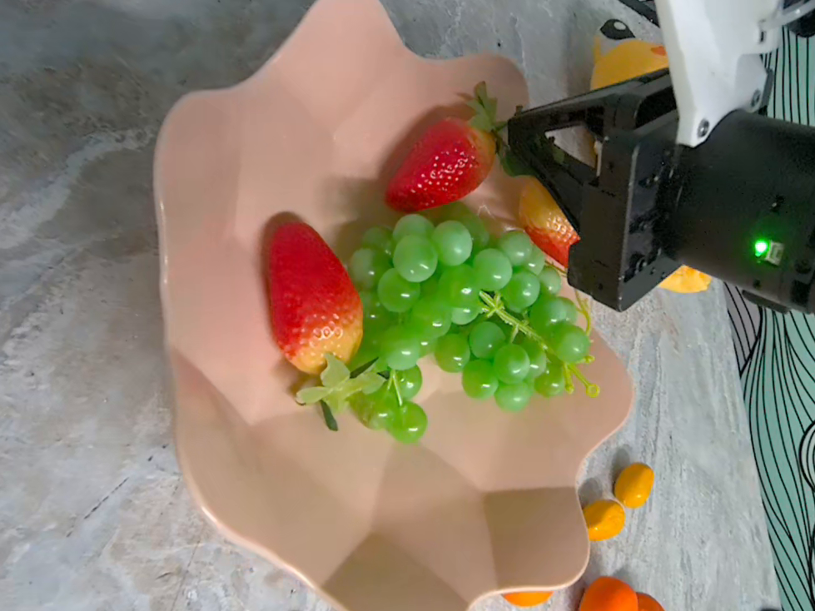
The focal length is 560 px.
Roughly how long would you say the strawberry located at (449, 161) is? Answer in cm. Use a full sentence. -> At its longest, the strawberry located at (449, 161) measures roughly 6.5 centimeters.
Give me the depth of the fruit bowl located at (409, 528). Answer in cm. Use a full sentence. -> The distance from the camera to the fruit bowl located at (409, 528) comes out to 24.5 centimeters.
At what distance from the camera does the strawberry located at (449, 161) appear? Answer in cm. Use a full sentence. -> The strawberry located at (449, 161) has a depth from the camera of 25.9 centimeters.
